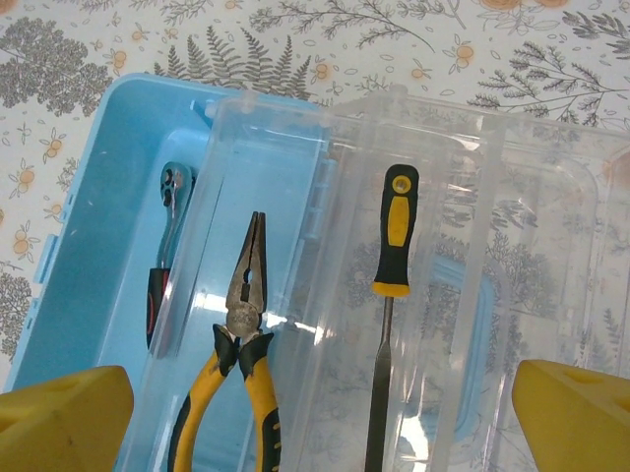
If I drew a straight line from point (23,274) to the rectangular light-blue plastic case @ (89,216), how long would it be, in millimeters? 116mm.
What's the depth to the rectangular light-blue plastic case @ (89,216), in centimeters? 25.8cm.
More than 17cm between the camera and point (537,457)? No.
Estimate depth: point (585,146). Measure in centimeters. 29.2cm.
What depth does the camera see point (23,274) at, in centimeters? 31.5cm.
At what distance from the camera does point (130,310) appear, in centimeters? 30.0cm.
